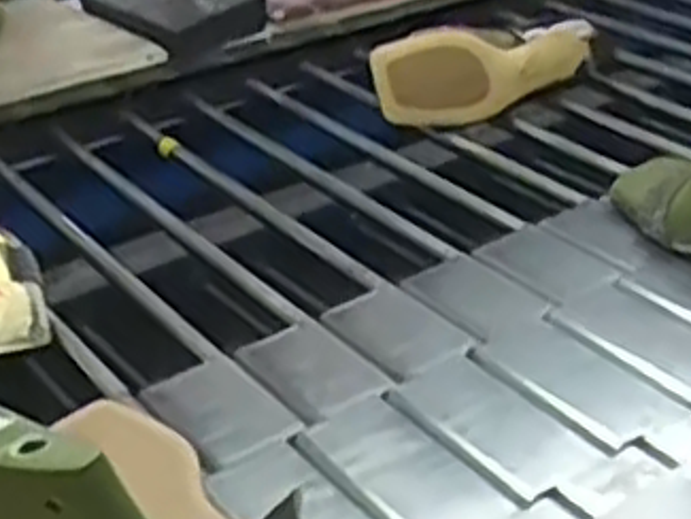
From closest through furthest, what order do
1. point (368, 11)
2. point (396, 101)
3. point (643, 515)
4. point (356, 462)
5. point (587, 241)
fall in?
point (643, 515), point (356, 462), point (587, 241), point (396, 101), point (368, 11)

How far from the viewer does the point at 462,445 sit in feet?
2.153

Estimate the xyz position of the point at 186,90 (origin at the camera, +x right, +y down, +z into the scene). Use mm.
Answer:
(-148, -158, 1143)

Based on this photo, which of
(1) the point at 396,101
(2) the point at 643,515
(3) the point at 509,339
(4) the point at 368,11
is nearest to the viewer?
(2) the point at 643,515

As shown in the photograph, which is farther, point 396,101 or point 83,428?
point 396,101

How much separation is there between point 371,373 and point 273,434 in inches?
3.05

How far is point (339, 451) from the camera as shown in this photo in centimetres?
66.3

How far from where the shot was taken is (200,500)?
63.4cm

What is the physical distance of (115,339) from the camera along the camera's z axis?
1126 millimetres

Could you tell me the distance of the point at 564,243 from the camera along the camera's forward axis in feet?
2.777

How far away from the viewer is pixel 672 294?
78.3 centimetres

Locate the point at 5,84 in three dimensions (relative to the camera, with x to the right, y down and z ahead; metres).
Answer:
(-0.285, -0.148, 1.045)

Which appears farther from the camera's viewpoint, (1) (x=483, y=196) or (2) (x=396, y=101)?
(2) (x=396, y=101)

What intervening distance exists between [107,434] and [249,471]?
93 millimetres

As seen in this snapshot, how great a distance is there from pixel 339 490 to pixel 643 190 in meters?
0.339

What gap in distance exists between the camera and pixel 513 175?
952 millimetres

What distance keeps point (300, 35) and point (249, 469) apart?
66.1cm

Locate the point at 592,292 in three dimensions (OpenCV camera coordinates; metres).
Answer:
(0.164, 0.022, 0.793)

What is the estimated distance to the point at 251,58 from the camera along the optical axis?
3.939 ft

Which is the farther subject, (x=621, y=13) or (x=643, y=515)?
(x=621, y=13)

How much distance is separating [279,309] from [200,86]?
16.00 inches

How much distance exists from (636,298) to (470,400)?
0.165 m

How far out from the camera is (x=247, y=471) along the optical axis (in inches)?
25.70
